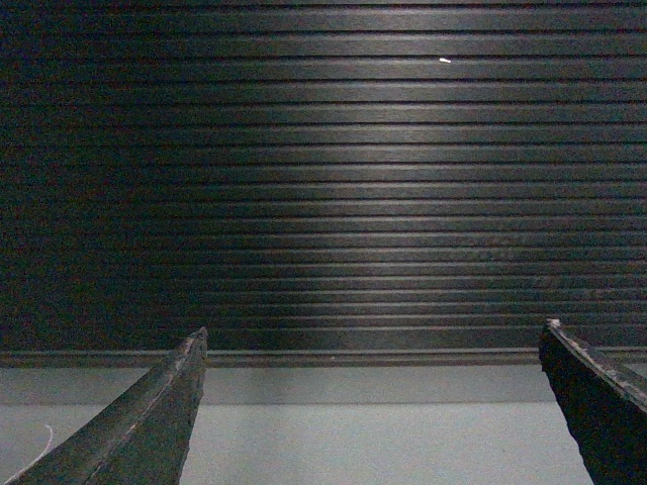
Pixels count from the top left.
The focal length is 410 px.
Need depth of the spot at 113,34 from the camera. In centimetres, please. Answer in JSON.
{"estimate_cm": 39.7}
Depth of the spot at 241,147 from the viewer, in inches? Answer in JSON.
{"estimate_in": 17.5}
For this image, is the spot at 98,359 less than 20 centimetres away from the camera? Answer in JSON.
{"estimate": false}
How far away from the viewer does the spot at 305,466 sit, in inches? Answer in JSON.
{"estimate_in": 21.9}
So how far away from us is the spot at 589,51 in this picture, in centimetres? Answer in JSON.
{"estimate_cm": 40.5}
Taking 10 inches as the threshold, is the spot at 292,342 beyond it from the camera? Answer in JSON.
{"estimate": true}
